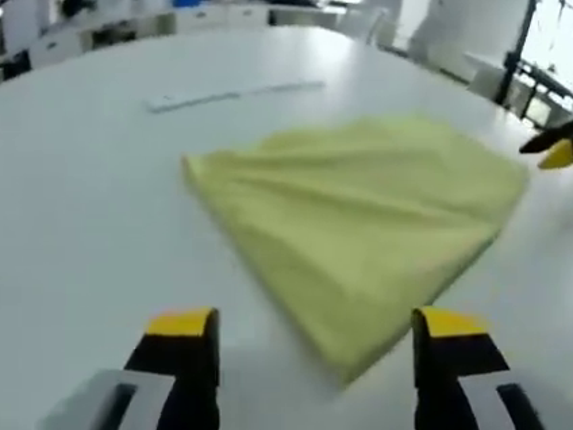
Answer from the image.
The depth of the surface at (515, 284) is 16.9 cm.
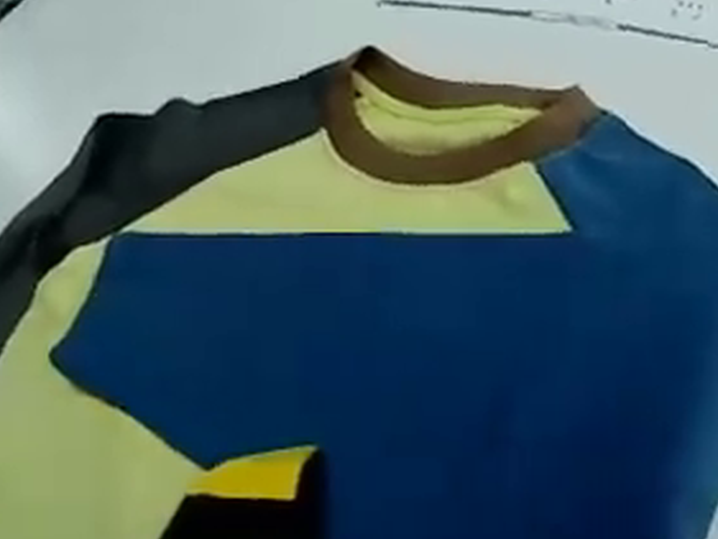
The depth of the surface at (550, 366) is 16.2 cm.
